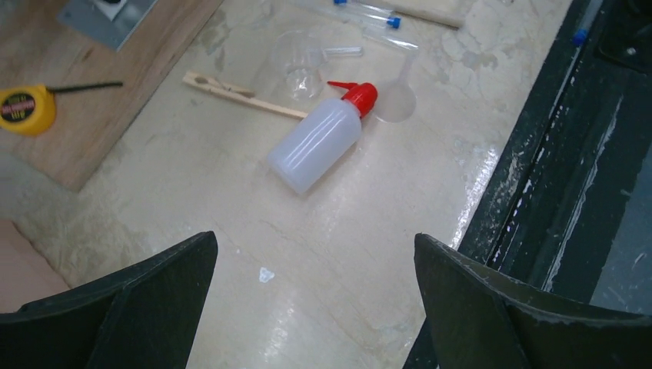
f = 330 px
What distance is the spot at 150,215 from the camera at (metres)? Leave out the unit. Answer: 0.39
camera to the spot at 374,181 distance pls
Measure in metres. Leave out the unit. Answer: 0.40
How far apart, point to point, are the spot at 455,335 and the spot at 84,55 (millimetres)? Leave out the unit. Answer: 520
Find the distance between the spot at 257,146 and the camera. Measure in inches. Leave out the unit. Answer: 16
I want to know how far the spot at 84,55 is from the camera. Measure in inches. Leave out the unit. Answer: 17
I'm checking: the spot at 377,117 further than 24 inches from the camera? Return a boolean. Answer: False
